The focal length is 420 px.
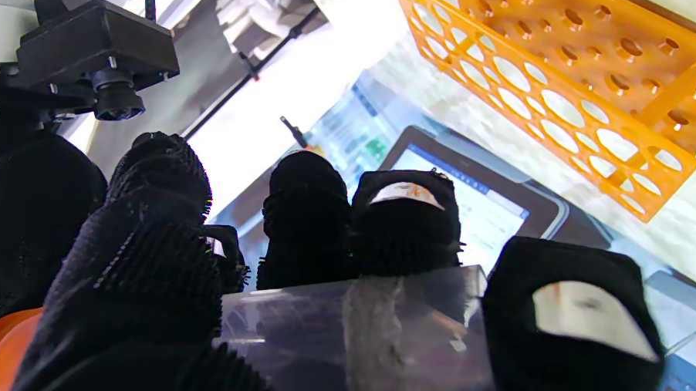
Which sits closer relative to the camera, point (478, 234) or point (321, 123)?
point (478, 234)

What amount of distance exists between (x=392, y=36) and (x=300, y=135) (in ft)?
1.76

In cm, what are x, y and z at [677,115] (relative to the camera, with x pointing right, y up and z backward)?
(18.9, 4.5, -27.2)

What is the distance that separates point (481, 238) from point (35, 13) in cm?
72.3

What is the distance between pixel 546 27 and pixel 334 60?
1.00 meters

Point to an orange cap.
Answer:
(6, 355)

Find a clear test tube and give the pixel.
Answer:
(366,362)

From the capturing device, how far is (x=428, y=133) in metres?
0.95

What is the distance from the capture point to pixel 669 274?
1.937 ft

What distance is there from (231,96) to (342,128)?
63.2 centimetres

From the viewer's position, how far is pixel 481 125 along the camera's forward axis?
61.4cm

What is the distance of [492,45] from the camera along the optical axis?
27.6 cm

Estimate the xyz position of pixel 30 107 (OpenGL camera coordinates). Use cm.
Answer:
(-12.2, 3.4, -15.0)

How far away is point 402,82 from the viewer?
0.79 meters

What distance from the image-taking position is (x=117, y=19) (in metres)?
0.13

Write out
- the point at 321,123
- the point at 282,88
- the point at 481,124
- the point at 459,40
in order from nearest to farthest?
the point at 459,40, the point at 481,124, the point at 321,123, the point at 282,88

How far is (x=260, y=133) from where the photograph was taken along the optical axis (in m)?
1.27

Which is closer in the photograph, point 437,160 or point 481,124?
point 481,124

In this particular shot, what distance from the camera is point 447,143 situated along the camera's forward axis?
0.91 metres
